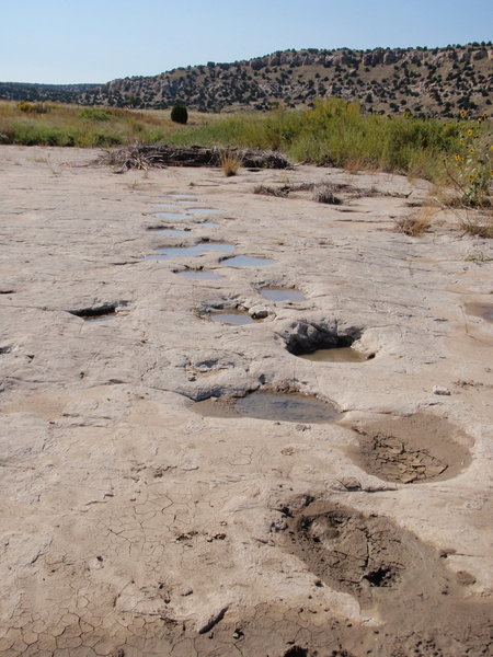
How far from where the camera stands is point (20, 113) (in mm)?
24875

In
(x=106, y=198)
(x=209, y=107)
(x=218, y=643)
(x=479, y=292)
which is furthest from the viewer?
(x=209, y=107)

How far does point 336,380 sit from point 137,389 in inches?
39.4

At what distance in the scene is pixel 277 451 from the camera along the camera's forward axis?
8.63ft

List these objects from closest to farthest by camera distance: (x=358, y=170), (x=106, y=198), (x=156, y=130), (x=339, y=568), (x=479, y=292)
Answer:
(x=339, y=568) < (x=479, y=292) < (x=106, y=198) < (x=358, y=170) < (x=156, y=130)

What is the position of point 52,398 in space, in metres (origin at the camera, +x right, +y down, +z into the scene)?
(-0.89, 0.32, 2.98)

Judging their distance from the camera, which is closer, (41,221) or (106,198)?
(41,221)

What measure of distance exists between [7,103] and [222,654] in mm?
36327

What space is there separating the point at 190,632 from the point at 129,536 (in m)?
0.42

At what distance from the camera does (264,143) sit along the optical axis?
1539cm

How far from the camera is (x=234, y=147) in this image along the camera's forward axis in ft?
48.2

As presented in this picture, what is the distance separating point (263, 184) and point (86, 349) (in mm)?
7872

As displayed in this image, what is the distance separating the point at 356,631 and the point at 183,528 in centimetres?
64

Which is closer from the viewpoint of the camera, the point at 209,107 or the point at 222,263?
the point at 222,263

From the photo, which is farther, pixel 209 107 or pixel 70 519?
pixel 209 107

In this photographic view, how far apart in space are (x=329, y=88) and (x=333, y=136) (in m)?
45.3

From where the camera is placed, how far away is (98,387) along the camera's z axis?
3.11m

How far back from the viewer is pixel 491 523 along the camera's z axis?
2236mm

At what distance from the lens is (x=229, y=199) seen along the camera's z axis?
9164 mm

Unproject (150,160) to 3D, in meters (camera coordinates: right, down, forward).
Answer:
(-1.93, -3.39, 13.19)

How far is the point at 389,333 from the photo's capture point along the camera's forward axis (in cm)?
402

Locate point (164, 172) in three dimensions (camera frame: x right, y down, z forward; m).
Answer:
(-1.55, -2.97, 12.45)

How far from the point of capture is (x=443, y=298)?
4875 millimetres
